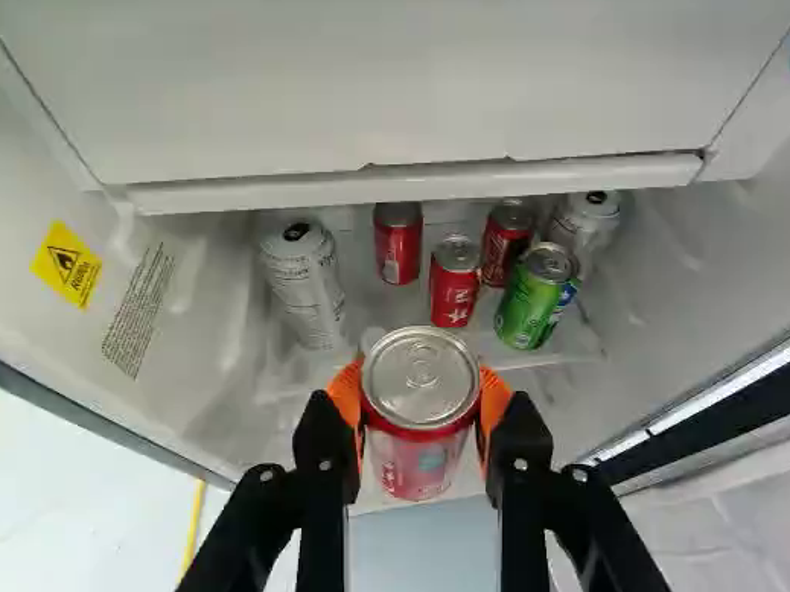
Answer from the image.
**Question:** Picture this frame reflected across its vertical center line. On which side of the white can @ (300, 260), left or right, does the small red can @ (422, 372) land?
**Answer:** Left.

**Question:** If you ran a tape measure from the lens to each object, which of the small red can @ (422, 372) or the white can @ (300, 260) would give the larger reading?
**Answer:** The white can.

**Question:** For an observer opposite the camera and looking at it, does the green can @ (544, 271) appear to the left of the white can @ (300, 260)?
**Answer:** Yes.

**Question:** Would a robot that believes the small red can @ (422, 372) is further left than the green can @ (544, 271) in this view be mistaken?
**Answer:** No.

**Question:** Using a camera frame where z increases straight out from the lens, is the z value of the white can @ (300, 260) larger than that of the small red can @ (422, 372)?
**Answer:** Yes.

